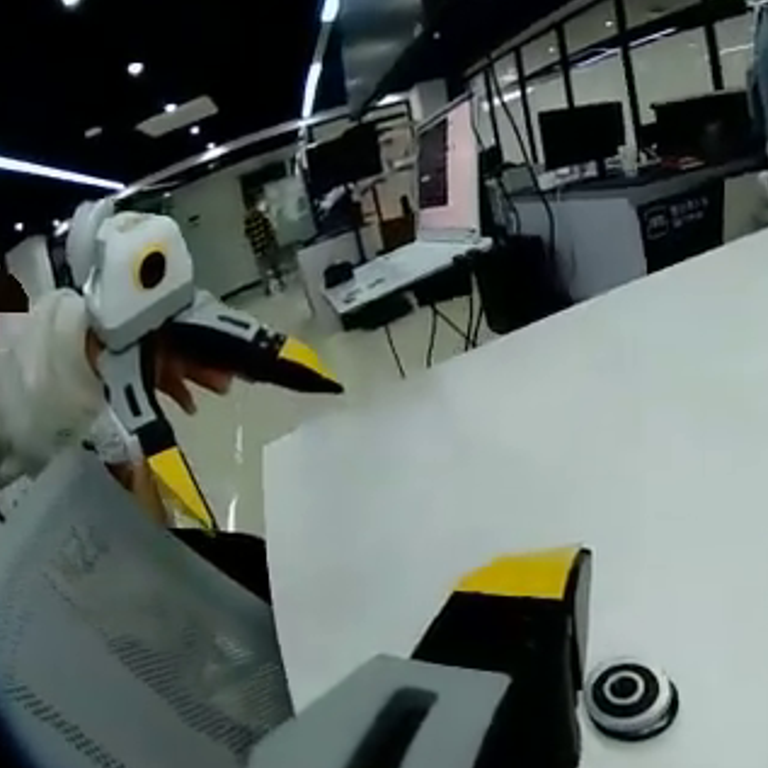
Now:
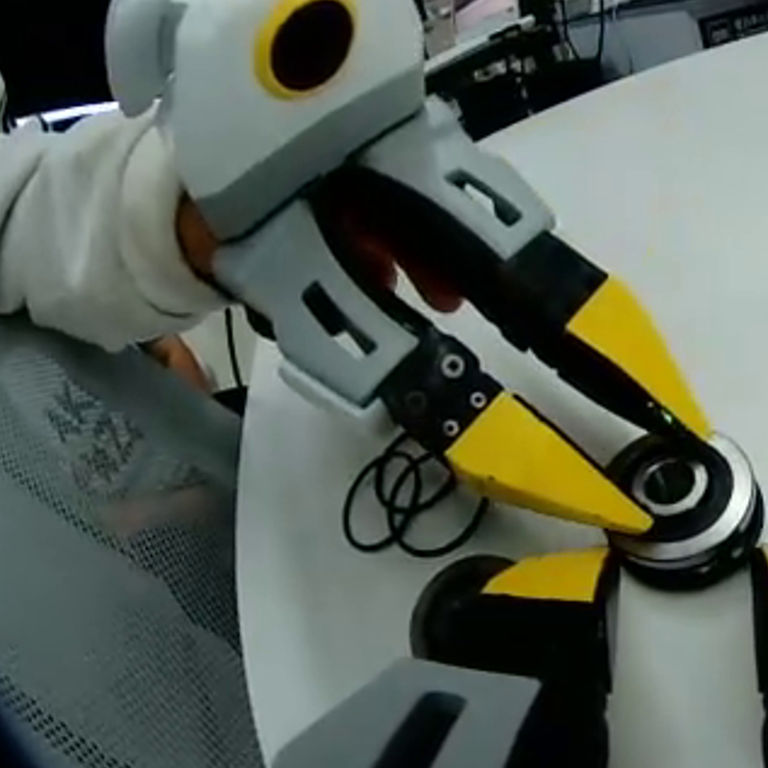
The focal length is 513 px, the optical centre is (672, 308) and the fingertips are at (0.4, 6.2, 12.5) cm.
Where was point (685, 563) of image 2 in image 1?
[632, 728]
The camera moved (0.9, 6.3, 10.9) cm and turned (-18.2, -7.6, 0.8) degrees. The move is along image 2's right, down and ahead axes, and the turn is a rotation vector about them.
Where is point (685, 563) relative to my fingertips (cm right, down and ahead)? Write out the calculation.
Match in image 1: (632, 728)
Lens distortion: too large to triangulate
Depth ≈ 11.1 cm
Right of the camera ≈ 0.3 cm
Down from the camera ≈ 6.1 cm
Offset = (right, down, depth) − fingertips = (0.3, 6.1, 11.1) − (0.4, 6.2, 12.5) = (-0.1, -0.1, -1.4) cm
Between the fingers? yes
